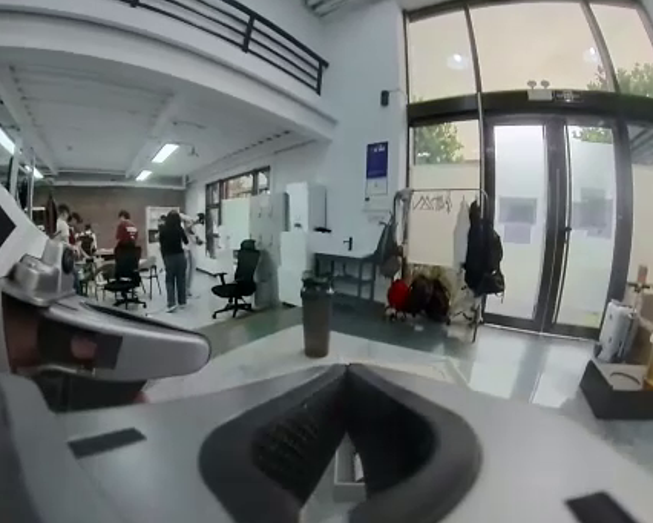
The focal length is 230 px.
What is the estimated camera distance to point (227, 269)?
15.496 ft

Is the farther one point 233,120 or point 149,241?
point 149,241

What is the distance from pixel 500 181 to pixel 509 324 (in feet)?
5.378

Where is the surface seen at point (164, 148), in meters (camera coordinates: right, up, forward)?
(-2.459, 1.654, 2.896)

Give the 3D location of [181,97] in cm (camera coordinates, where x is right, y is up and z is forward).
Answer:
(-164.1, 177.1, 200.6)

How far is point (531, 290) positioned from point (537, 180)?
121.7 centimetres

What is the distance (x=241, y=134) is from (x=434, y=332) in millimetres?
4042

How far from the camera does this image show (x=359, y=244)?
2940mm

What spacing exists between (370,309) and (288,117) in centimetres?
254.6

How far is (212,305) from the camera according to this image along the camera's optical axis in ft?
11.664

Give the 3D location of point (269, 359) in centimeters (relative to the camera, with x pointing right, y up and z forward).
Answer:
(-15.6, -26.3, 59.5)

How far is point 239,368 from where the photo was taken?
0.543m

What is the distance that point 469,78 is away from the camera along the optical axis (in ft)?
6.606

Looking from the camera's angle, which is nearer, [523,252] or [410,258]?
[523,252]

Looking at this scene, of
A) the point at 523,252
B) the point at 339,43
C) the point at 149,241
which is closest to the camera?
the point at 523,252

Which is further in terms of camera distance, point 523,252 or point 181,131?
point 181,131

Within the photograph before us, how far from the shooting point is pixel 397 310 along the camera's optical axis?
2562 mm

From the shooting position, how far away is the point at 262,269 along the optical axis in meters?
3.589

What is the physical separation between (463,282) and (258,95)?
293.3cm

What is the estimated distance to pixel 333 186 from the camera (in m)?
3.126

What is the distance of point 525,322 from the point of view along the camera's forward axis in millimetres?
2029

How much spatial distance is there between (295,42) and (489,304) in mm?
4242

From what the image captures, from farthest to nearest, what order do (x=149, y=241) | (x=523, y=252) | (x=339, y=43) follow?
1. (x=149, y=241)
2. (x=339, y=43)
3. (x=523, y=252)
